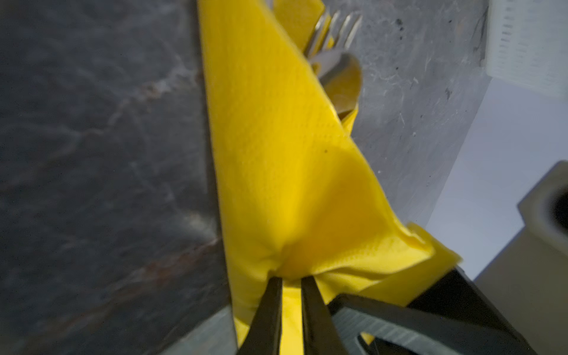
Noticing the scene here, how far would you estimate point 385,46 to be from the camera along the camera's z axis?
100 millimetres

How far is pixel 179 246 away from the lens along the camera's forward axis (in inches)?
2.48

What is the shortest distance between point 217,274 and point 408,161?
0.190 m

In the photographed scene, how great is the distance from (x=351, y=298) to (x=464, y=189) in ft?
1.802

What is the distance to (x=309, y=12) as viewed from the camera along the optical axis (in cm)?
6.4

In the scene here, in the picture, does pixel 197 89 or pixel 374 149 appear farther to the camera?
pixel 374 149

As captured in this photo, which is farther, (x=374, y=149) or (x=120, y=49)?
(x=374, y=149)

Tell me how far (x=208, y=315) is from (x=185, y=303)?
0.60 inches

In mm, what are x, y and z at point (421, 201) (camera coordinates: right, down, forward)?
(206, 38, 308)

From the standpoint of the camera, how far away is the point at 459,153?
43.0cm

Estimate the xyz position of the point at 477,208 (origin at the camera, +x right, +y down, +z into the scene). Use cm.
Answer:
(44.5, 7.4, 46.7)

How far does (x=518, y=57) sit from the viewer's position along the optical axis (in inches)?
7.82

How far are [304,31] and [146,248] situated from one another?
79 millimetres

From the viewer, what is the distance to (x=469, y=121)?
1.175ft

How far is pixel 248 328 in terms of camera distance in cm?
6.8

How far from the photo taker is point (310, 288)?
0.271 ft

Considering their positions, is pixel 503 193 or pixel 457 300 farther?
pixel 503 193

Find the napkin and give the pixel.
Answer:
[292, 154]
